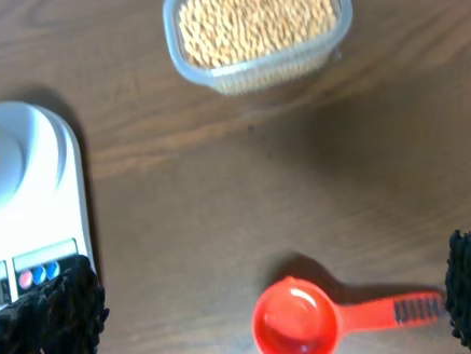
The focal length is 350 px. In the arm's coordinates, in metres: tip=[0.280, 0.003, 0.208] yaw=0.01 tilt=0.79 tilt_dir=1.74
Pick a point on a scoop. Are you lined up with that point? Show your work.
Scoop: at (302, 323)
Going straight down, the gripper lands at: (301, 286)
Offset right in the image ≈ -0.001 m
Offset up in the image ≈ -0.029 m
Image right, in the arm's axes = (cos(yaw), sin(yaw)) = (cos(0.01), sin(0.01)) = (1.000, 0.010)
Image up, in the arm's axes = (-sin(yaw), cos(yaw)) = (-0.010, 1.000)
Move = offset right × image right + offset up × image up = -0.001 × (1.000, 0.010) + (-0.029) × (-0.010, 1.000) = (-0.001, -0.029) m
Goal = tip + move = (0.280, 0.003) + (-0.001, -0.029) = (0.279, -0.026) m
Distance to move = √((-0.001)² + (-0.029)²) = 0.029 m
Lined up (within 0.02 m)? 0.029 ≥ 0.02, so no
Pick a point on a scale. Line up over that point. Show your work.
Scale: at (8, 249)
Going straight down, the gripper lands at: (301, 286)
Offset right in the image ≈ -0.277 m
Offset up in the image ≈ 0.029 m
Image right, in the arm's axes = (cos(yaw), sin(yaw)) = (cos(0.01), sin(0.01)) = (1.000, 0.010)
Image up, in the arm's axes = (-sin(yaw), cos(yaw)) = (-0.010, 1.000)
Move = offset right × image right + offset up × image up = -0.277 × (1.000, 0.010) + 0.029 × (-0.010, 1.000) = (-0.277, 0.026) m
Goal = tip + move = (0.280, 0.003) + (-0.277, 0.026) = (0.003, 0.029) m
Distance to move = √((-0.277)² + 0.026²) = 0.278 m
Lined up already (within 0.02 m)? 0.278 ≥ 0.02, so no
